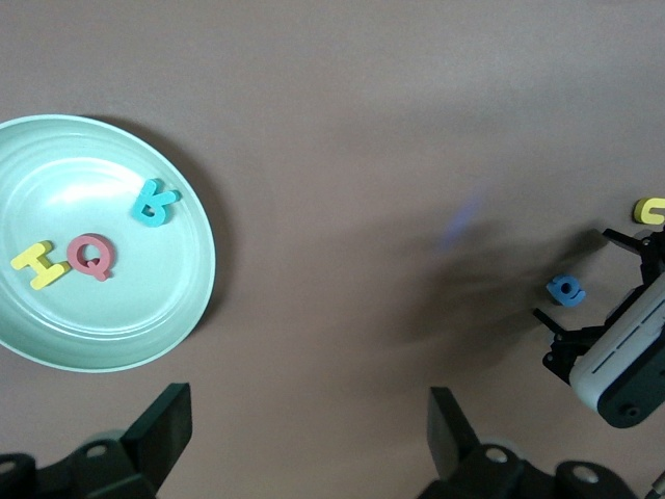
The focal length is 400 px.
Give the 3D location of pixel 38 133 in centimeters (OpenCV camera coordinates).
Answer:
(-21.1, -8.5, 28.3)

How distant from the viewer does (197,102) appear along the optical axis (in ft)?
0.98

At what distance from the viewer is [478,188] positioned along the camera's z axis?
33.9 cm

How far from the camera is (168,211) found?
0.31 metres

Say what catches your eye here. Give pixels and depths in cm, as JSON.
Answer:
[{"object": "red letter", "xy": [90, 256], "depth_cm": 31.8}, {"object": "blue letter", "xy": [567, 290], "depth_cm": 36.7}, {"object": "yellow letter", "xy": [38, 264], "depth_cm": 31.1}, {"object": "teal letter", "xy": [153, 204], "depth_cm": 30.5}]

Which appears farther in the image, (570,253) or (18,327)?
(570,253)

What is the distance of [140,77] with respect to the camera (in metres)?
0.29

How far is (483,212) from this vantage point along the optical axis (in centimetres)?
34.5

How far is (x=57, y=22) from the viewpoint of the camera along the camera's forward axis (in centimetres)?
27.7

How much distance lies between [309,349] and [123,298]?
0.537ft

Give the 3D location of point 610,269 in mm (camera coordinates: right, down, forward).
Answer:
(257, 15, 374)

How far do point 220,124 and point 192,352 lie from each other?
198 mm

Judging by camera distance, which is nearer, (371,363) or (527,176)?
(527,176)

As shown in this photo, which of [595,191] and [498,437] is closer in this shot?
[595,191]

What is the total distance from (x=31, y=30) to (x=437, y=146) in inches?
12.00

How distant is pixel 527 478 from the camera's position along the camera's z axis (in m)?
0.10

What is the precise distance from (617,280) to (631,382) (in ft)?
0.62

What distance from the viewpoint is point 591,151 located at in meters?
0.34
